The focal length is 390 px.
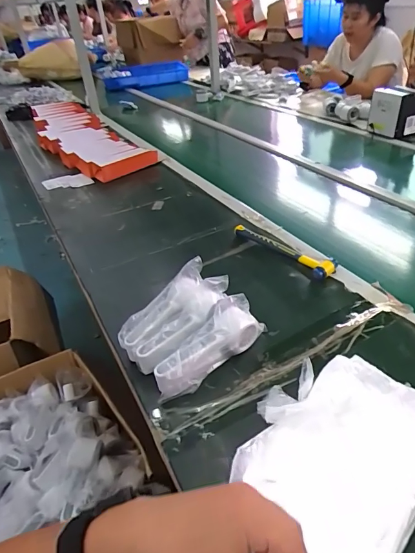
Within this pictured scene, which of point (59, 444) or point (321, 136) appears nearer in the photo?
point (59, 444)

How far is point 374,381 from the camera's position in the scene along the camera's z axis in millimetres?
474

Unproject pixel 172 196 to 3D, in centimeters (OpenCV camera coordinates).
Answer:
(-9.5, -22.1, 106.1)

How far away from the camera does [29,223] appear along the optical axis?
256.9 centimetres

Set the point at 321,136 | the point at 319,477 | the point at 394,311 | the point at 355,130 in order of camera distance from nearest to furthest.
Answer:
the point at 319,477, the point at 394,311, the point at 355,130, the point at 321,136

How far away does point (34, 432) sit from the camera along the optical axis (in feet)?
3.014

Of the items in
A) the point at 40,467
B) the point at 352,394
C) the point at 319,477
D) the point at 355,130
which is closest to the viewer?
the point at 319,477

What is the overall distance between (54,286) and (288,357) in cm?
184.5

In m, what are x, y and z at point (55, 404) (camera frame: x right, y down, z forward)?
(-0.383, 0.322, 1.018)

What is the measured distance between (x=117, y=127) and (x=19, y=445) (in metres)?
1.284

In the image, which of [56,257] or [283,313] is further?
[56,257]

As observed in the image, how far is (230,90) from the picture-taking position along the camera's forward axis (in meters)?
2.045

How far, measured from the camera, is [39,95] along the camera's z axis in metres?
2.159

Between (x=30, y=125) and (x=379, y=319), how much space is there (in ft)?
5.710

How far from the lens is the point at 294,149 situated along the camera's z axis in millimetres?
2138

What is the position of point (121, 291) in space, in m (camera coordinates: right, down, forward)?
(-0.164, 0.027, 0.751)

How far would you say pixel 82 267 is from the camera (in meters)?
0.817

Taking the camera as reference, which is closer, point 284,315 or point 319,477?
point 319,477

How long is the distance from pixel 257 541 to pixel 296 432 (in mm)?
162

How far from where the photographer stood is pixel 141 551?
0.288 m

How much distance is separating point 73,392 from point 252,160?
0.984 meters

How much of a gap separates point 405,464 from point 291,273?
15.48 inches

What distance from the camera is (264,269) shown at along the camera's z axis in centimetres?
75.9
